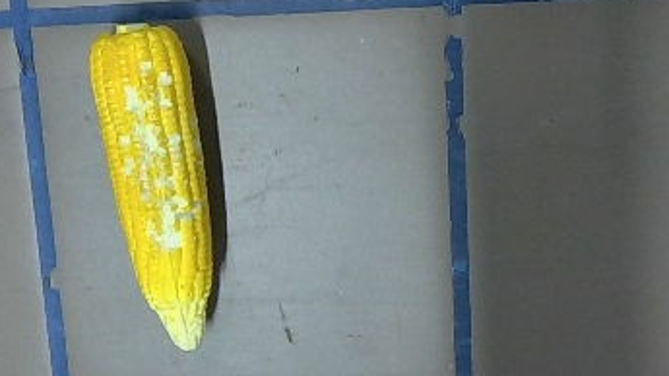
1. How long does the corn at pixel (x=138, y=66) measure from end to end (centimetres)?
I'd guess 18.0 centimetres.
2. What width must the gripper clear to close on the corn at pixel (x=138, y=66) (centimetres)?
4.7 centimetres, roughly.
